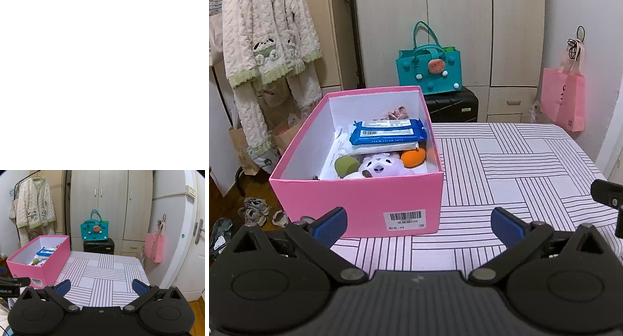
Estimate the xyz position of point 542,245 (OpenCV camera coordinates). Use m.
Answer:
(0.047, 0.030, 0.071)

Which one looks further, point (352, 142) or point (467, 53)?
point (467, 53)

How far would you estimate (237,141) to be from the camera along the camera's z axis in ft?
3.55

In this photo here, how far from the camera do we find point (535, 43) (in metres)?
1.05

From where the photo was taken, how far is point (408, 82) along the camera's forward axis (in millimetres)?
998

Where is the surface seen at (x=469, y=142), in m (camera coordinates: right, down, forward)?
(0.117, -0.055, 0.483)

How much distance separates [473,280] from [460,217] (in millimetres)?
278

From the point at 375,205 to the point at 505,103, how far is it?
1291 mm

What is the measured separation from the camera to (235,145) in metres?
1.11

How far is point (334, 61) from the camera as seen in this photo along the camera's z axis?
115.6 centimetres

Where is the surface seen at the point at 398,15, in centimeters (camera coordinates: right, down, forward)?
(-8.8, -76.5, 94.0)

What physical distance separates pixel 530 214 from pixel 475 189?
104 millimetres

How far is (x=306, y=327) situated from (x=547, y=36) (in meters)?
1.52

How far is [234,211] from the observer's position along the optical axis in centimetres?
111.4

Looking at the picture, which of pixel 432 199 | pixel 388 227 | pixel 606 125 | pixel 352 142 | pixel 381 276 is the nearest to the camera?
pixel 381 276

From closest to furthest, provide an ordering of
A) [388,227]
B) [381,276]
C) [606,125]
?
[381,276] → [388,227] → [606,125]

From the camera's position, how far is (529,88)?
123.3cm

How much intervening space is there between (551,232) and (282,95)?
152.8 cm

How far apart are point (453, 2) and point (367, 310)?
1.25 metres

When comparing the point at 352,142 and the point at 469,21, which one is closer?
the point at 352,142

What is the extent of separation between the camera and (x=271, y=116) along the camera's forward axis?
49.97 inches

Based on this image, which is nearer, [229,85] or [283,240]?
[283,240]

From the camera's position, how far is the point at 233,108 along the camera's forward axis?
106.5 centimetres
